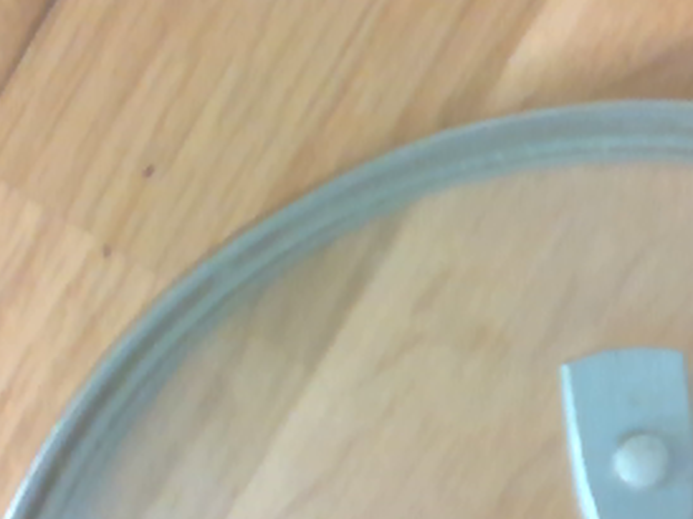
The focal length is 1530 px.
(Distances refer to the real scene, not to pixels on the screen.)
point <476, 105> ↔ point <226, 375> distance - 46 mm
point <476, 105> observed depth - 192 mm
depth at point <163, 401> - 189 mm
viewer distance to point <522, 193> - 190 mm
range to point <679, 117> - 189 mm
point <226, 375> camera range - 189 mm
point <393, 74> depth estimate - 193 mm
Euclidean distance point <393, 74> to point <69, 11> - 41 mm
